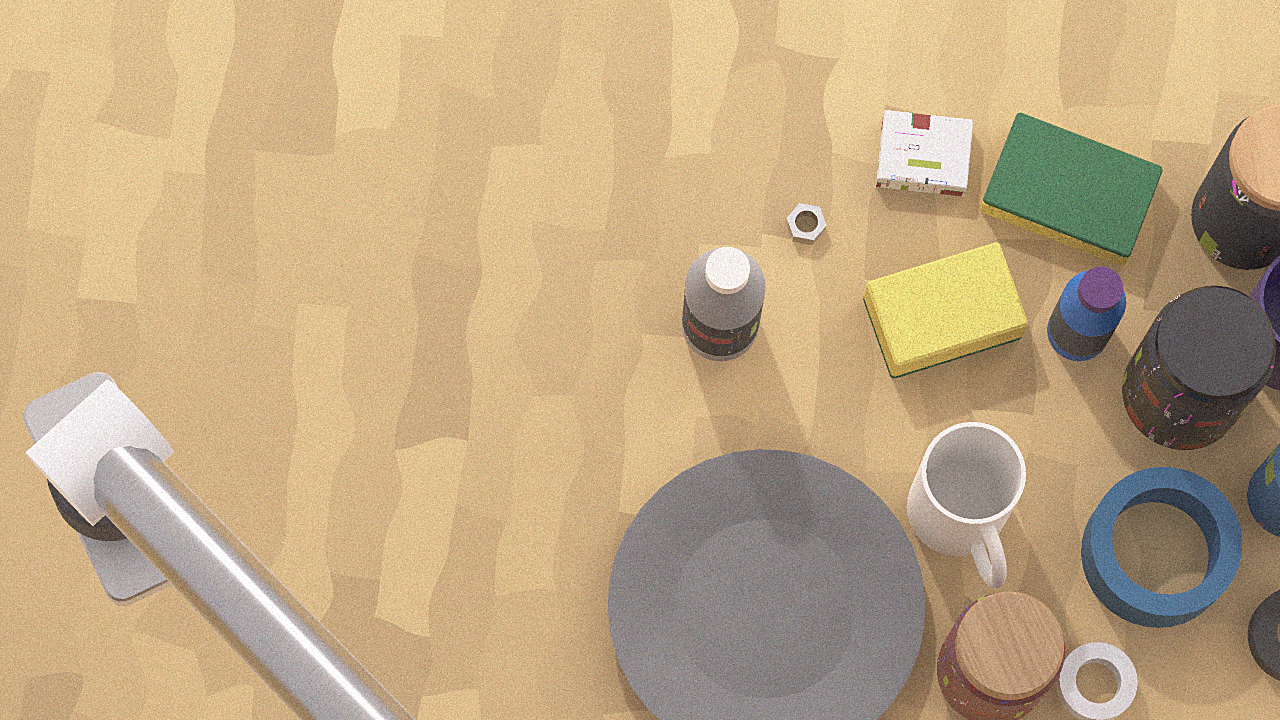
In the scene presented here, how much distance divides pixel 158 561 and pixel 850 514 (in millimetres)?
692

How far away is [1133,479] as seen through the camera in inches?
92.10

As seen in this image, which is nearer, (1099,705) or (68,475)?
(68,475)

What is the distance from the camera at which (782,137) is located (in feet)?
8.04

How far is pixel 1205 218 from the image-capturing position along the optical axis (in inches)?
94.07

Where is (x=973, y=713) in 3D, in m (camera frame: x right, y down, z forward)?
(0.231, 0.245, 2.309)

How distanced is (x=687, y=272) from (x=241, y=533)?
0.37m

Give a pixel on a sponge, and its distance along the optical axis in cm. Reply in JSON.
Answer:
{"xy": [945, 310], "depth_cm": 237.7}

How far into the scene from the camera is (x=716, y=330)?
232.7cm

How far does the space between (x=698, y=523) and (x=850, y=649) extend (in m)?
0.14

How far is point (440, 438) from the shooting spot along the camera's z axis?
2.39 metres

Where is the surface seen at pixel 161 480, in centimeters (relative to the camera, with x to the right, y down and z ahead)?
(-26.2, 6.6, 182.5)

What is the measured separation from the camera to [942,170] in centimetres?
242.3

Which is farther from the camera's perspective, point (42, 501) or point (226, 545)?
point (42, 501)

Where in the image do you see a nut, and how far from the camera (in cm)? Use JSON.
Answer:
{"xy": [811, 213], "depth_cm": 242.6}

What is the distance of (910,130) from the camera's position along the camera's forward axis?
2431 mm

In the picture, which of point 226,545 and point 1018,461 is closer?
point 226,545

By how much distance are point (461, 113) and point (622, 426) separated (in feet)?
0.87

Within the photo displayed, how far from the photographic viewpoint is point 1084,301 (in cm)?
230.4
